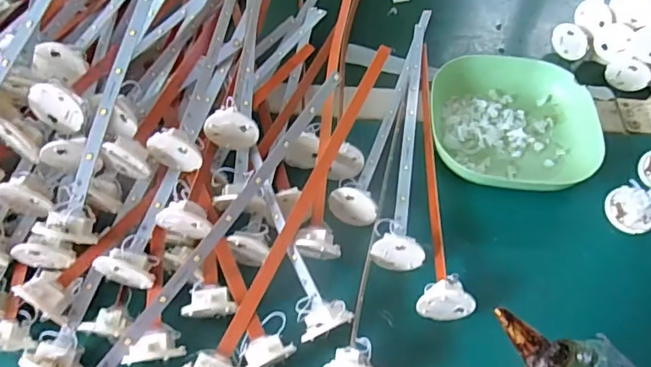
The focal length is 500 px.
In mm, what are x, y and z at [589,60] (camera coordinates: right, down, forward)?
(283, -132, 539)

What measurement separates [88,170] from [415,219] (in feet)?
0.79

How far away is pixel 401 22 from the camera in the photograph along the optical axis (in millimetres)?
561

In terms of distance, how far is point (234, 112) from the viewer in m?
0.36

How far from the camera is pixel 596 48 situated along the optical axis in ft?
1.66

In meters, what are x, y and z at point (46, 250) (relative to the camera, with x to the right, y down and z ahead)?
(-0.183, 0.044, 0.329)

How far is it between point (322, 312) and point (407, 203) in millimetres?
120

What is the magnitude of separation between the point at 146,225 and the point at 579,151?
1.167 feet

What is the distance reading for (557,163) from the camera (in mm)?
439

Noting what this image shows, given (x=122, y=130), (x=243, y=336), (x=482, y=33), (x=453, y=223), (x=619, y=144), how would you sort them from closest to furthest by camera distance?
1. (x=243, y=336)
2. (x=122, y=130)
3. (x=453, y=223)
4. (x=619, y=144)
5. (x=482, y=33)

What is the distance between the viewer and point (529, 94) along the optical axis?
483 mm

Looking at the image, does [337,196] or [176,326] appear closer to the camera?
[176,326]

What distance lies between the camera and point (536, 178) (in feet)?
1.40

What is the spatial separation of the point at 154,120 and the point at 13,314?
0.535 feet

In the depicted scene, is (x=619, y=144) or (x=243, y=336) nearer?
(x=243, y=336)

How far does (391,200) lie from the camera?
40.5cm

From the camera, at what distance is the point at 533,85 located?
0.48 meters

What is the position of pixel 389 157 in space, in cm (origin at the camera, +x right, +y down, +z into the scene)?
(5.5, -2.3, 43.2)

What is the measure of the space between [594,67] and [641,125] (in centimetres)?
9.3

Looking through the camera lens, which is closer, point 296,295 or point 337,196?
point 296,295

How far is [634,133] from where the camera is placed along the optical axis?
46.9cm

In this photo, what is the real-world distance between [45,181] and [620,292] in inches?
16.92

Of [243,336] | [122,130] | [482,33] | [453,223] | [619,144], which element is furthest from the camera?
[482,33]
